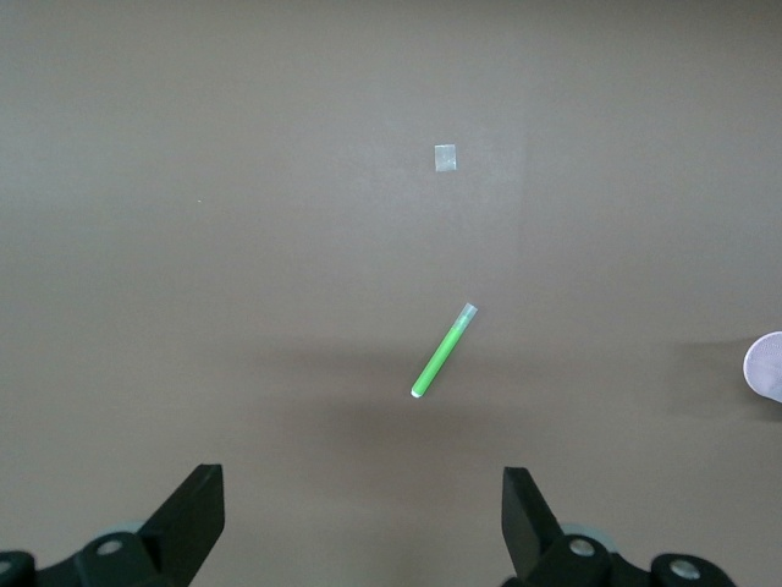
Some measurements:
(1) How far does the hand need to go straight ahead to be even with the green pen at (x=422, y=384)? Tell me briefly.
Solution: Around 40.4 cm forward.
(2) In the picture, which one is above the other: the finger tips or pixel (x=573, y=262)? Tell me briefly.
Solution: Pixel (x=573, y=262) appears above the finger tips in the picture.
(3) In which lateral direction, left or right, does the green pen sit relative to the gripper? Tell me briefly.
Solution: Going by the photo, right.
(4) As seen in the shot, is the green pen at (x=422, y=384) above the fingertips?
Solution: Yes.
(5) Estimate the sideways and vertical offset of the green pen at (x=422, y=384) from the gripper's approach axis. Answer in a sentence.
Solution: You'd move 4.3 cm right and 7.7 cm down.
